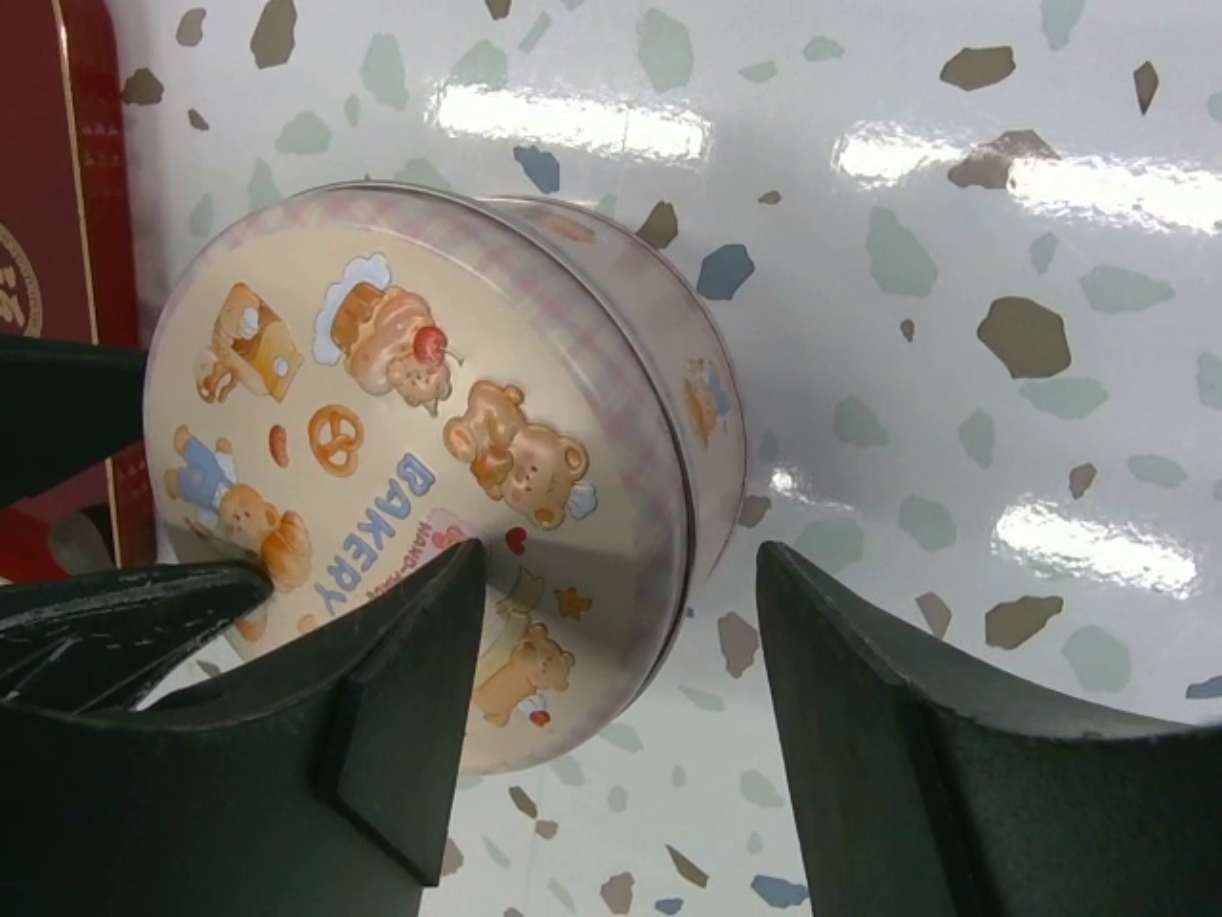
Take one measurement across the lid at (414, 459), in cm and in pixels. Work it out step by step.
True size ≈ 12.6 cm
Endpoints: (159, 329), (682, 595)
Size in pixels = √((682 − 159)² + (595 − 329)²) = 587 px
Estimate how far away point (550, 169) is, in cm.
19.6
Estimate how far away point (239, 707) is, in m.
0.07
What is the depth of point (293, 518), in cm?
16.6
